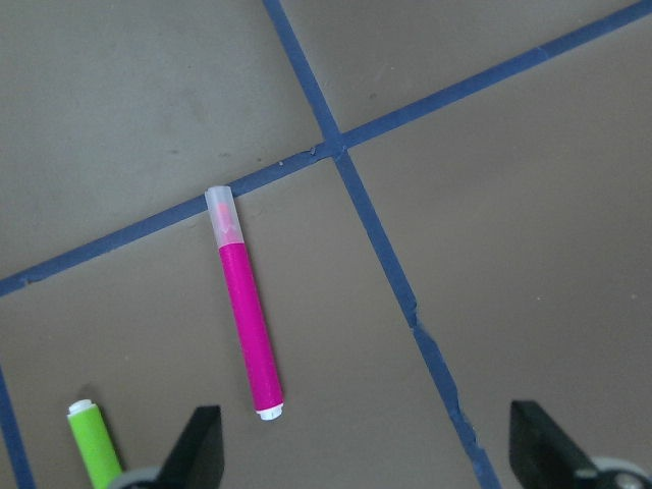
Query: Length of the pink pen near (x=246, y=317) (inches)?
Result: About 5.3 inches, I think.
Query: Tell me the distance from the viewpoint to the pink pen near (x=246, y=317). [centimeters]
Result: It's about 26.4 centimeters away.
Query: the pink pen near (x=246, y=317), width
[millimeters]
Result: The pink pen near (x=246, y=317): about 16 millimeters.
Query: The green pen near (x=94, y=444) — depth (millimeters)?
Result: Looks like 259 millimeters.
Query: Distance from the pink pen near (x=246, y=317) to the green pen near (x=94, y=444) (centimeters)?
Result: That's roughly 10.8 centimeters.
